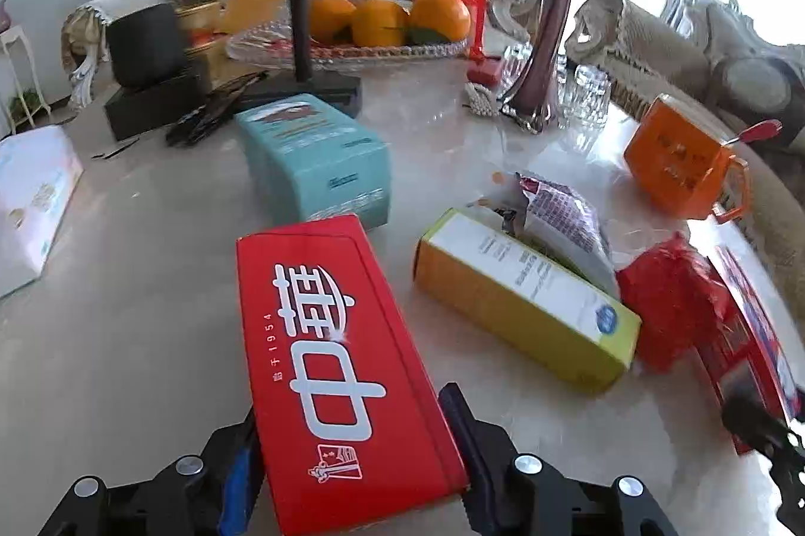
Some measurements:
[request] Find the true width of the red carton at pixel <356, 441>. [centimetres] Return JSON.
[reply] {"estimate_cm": 4.4}
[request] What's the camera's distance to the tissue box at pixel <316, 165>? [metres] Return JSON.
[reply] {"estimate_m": 0.135}
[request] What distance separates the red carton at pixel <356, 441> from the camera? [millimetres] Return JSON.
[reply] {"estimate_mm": 81}
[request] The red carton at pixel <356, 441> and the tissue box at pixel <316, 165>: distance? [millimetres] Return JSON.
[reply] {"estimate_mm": 103}
